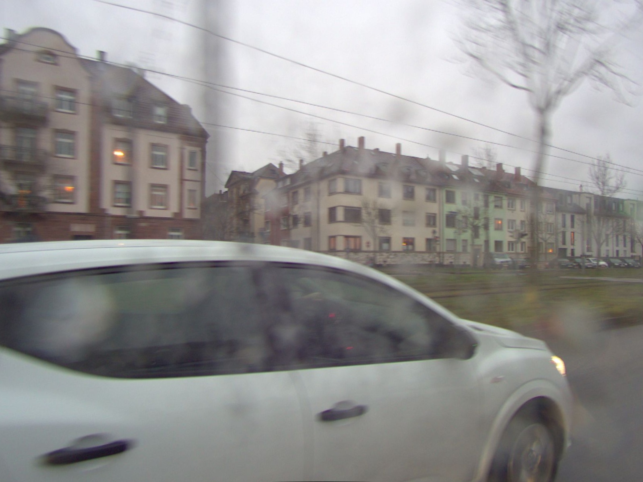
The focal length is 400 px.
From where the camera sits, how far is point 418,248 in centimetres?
4970

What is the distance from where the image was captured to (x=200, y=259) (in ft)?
5.00

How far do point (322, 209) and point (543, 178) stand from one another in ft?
127

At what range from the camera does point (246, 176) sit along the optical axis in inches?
1151

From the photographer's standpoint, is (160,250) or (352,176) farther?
(352,176)

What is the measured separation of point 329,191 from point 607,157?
26023mm

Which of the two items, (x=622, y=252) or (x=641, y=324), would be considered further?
(x=622, y=252)

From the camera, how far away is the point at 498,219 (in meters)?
58.3

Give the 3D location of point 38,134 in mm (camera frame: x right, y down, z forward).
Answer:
(-21487, -7775, 30343)

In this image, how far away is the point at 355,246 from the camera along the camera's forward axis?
148 ft

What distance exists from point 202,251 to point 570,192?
83.0 metres

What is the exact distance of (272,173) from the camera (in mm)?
71024

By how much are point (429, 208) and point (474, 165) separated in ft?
83.9

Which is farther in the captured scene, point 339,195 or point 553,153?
point 339,195

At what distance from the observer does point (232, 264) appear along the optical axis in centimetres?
154

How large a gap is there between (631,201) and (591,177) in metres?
62.7

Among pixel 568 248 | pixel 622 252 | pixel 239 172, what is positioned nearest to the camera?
pixel 239 172

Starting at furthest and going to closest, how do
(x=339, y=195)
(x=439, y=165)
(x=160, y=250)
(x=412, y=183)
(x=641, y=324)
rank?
(x=439, y=165)
(x=412, y=183)
(x=339, y=195)
(x=641, y=324)
(x=160, y=250)

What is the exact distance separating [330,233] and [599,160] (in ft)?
85.2

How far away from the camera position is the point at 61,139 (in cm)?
3561

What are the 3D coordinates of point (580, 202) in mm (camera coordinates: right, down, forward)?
(46041, -6534, 69875)

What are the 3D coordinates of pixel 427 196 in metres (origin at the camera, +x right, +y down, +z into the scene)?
(13.83, -5.58, 51.51)

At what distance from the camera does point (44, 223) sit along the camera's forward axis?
30333 mm
